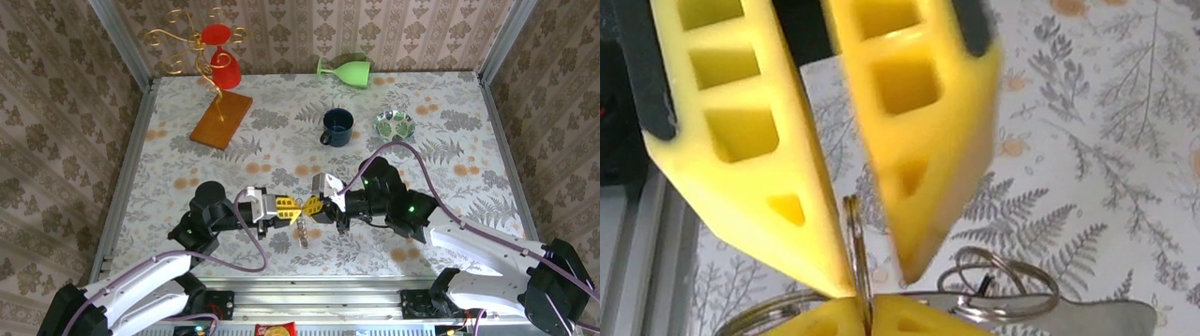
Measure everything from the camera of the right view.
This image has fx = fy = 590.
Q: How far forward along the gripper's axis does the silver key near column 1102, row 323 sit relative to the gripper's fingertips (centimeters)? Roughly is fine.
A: Approximately 15 cm.
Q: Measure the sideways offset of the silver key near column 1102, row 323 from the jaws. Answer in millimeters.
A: 120 mm to the right.
